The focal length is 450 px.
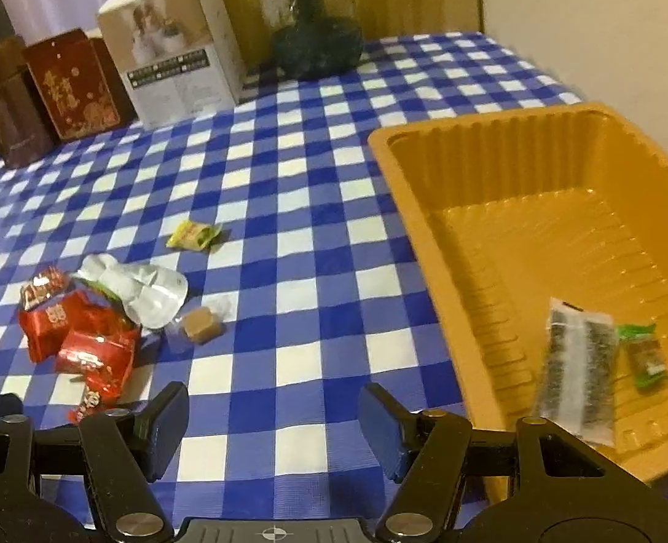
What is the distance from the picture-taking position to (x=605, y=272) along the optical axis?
11.03 inches

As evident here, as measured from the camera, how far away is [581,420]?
0.19 m

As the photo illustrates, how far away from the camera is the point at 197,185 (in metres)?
0.43

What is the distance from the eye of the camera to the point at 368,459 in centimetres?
21.9

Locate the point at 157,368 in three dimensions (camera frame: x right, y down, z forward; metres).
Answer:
(-0.113, 0.063, 0.278)

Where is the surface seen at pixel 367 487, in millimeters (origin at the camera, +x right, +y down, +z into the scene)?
(19, 105, 208)

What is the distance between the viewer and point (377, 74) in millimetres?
564

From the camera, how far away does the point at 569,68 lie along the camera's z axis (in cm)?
46.6

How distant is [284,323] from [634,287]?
242 millimetres

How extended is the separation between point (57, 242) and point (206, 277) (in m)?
0.20

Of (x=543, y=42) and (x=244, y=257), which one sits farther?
(x=543, y=42)

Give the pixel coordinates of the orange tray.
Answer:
(429,201)

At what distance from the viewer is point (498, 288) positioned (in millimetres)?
285

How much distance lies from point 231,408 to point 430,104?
0.39 metres

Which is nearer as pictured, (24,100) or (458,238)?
(458,238)

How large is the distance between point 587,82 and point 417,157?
0.959 ft

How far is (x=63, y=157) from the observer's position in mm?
552

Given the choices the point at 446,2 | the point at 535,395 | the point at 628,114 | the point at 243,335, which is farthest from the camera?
the point at 446,2
